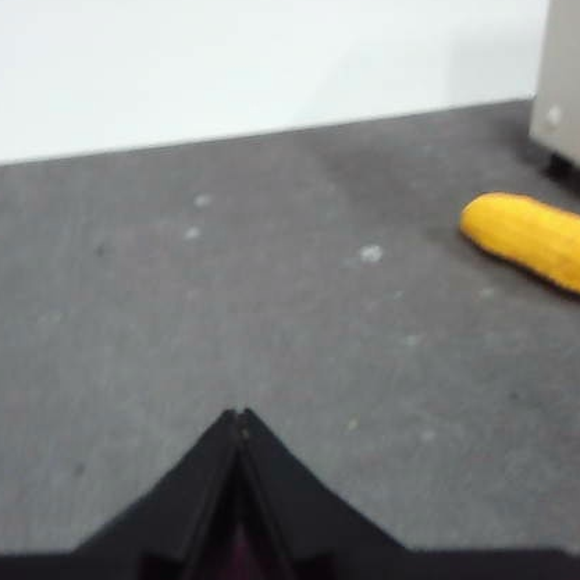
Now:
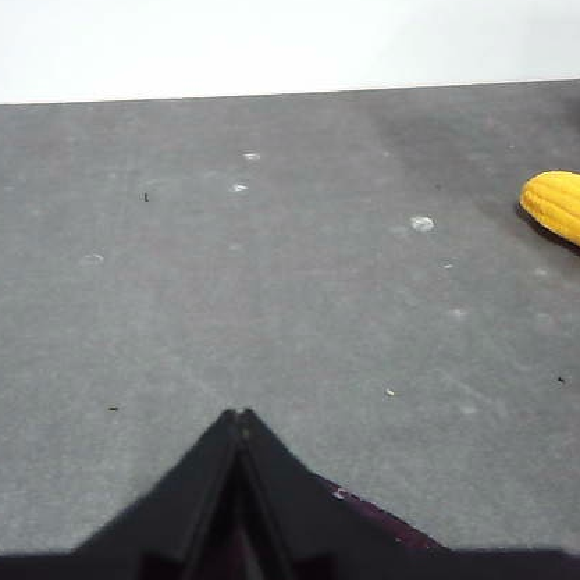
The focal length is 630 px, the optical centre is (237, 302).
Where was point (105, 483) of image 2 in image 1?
hidden
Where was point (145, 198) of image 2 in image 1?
[100, 252]
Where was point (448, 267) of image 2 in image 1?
[399, 295]
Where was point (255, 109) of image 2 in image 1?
[203, 154]
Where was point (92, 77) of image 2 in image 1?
[40, 135]
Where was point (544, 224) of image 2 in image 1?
[485, 245]
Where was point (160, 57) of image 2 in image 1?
[106, 112]
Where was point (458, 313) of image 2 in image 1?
[412, 340]
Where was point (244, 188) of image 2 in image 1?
[197, 234]
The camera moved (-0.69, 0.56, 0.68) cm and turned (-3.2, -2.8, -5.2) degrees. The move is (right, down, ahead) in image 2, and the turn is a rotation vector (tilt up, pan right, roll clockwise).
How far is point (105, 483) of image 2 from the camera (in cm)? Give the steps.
In image 1: hidden, so can't triangulate
Depth by eye: about 26.8 cm
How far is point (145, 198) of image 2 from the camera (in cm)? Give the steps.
In image 1: (100, 252)
Lens distortion: small
Without the rotation = (100, 252) rotated by (3.2, 2.8, 5.2) degrees = (138, 206)
Parallax in y = 206 - 198 = 8 px, too small to triangulate
Depth by eye: about 50.4 cm
